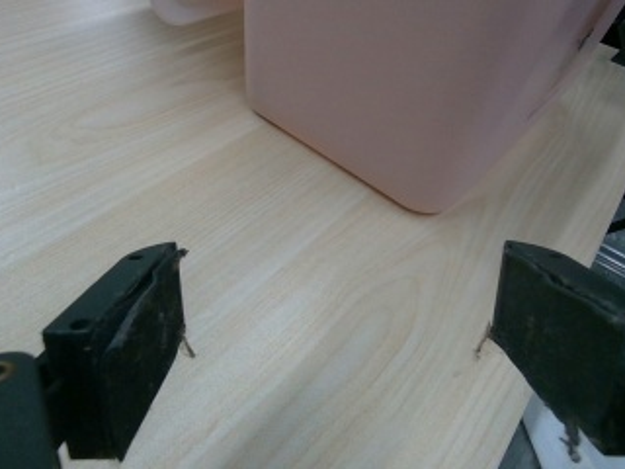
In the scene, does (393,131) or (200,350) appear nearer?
(200,350)

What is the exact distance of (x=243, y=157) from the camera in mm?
233

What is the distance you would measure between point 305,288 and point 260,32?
0.139 meters

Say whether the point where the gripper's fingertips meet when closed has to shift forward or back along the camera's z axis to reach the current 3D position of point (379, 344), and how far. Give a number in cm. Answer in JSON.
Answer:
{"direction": "forward", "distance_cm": 5.4}

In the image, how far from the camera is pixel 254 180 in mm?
221

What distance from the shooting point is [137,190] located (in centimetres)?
20.5

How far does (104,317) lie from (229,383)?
91mm

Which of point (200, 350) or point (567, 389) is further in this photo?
point (200, 350)

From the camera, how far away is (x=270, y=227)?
7.90 inches

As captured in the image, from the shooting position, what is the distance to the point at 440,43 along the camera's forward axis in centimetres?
16.7

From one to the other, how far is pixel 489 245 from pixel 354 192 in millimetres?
73

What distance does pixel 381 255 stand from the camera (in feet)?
0.653

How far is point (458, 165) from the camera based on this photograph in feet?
0.638

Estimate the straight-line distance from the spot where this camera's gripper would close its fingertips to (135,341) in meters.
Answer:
0.057

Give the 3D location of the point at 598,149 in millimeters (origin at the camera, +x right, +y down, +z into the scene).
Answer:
(193, -57, 286)

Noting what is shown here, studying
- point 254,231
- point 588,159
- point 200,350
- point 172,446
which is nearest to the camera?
point 172,446

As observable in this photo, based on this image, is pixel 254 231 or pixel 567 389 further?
pixel 254 231

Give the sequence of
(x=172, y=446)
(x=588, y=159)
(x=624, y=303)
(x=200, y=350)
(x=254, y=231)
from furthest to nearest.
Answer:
(x=588, y=159)
(x=254, y=231)
(x=200, y=350)
(x=172, y=446)
(x=624, y=303)

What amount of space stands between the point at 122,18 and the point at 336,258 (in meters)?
0.273

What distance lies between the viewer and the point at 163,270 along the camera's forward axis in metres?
0.088

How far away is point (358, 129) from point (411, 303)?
0.299ft

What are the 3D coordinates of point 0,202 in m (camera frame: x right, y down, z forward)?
(-0.141, -0.015, 0.189)

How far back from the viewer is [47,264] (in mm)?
171

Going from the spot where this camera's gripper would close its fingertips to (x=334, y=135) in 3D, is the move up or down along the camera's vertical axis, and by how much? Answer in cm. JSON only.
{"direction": "up", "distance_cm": 6.1}

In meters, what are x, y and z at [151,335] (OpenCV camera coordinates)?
(-0.031, 0.020, 0.082)

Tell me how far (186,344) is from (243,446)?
41 mm

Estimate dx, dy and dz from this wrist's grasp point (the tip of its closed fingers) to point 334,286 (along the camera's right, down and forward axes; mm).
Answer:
(2, 15, 70)
